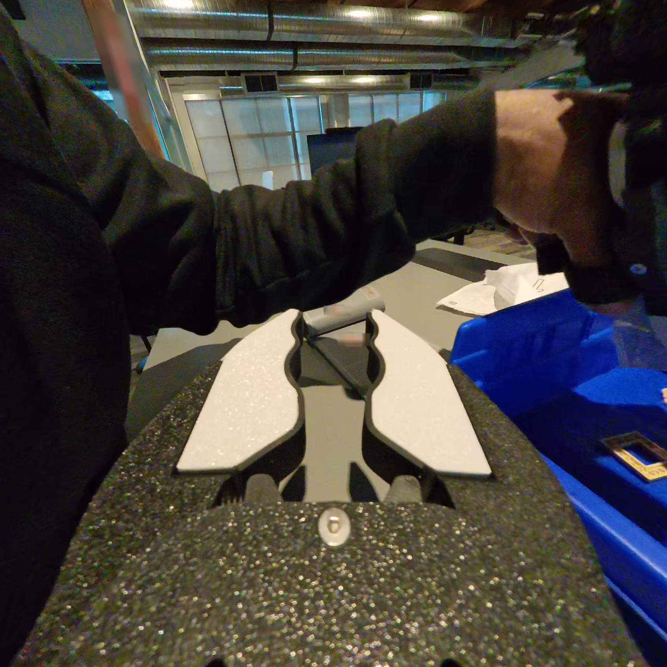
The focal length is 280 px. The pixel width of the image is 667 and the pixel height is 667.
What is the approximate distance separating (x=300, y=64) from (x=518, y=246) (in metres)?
4.476

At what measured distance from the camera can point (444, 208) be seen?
17.3cm

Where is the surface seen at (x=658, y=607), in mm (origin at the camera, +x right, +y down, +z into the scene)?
(126, 106, 108)

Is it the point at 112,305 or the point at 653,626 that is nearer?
the point at 653,626

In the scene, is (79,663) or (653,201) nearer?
(79,663)

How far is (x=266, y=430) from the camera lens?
7.1 cm

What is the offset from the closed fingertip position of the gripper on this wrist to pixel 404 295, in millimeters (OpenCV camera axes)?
(131, -59, 367)

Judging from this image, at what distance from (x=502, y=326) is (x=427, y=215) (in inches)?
3.64

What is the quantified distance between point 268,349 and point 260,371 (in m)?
0.012

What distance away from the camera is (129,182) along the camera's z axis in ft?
0.673

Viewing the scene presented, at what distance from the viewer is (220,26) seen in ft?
11.672

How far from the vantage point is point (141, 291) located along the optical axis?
229 mm

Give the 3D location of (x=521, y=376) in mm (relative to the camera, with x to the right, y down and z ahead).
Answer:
(150, 34, 223)

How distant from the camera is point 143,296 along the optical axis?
0.761ft

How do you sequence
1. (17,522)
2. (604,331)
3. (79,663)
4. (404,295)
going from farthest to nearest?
(404,295)
(604,331)
(17,522)
(79,663)

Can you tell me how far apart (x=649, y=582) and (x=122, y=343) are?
311 millimetres

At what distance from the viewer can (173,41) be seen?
3794 millimetres

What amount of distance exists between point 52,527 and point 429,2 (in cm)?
676.9

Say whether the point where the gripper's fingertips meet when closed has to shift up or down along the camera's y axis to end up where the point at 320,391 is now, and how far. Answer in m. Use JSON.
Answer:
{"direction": "down", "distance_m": 0.072}

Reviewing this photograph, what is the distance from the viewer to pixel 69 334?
167 mm

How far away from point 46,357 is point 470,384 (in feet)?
0.701

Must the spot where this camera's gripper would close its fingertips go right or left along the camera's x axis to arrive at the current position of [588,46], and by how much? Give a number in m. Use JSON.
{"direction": "right", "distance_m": 0.111}

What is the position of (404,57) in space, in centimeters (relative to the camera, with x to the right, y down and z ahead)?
(126.4, -488.1, 495.5)

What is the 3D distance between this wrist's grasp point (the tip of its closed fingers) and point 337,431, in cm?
14.5

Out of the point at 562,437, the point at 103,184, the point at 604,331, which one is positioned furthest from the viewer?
the point at 604,331

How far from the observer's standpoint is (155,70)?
4.294 m

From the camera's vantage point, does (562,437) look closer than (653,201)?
No
